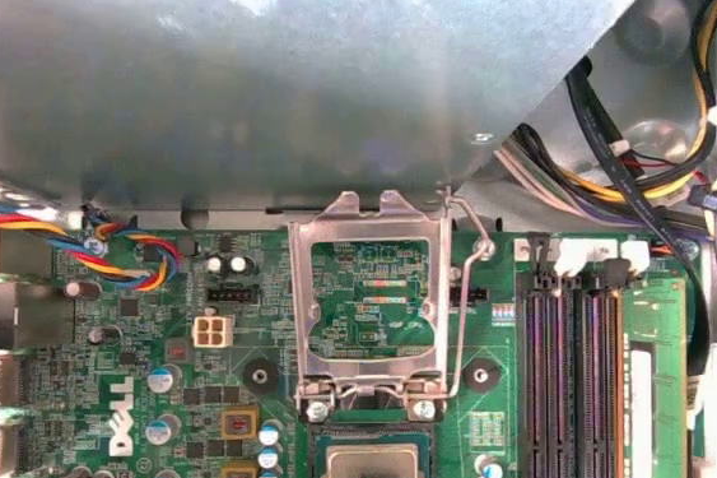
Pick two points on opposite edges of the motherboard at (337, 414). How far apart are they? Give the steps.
True span ≈ 21.2 cm
Edge pixels: (0, 414), (683, 414)
Span in pixels = 683 − 0 = 683 px
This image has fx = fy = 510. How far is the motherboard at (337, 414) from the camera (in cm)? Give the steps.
Depth = focal length × true span ÷ span in pixels = 510 × 21.2 ÷ 683 = 15.8 cm
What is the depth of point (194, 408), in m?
0.171
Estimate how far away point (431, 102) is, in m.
0.090
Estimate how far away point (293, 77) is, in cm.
8.1
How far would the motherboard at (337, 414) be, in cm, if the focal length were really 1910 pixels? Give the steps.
Depth = focal length × true span ÷ span in pixels = 1910 × 21.2 ÷ 683 = 59.3 cm
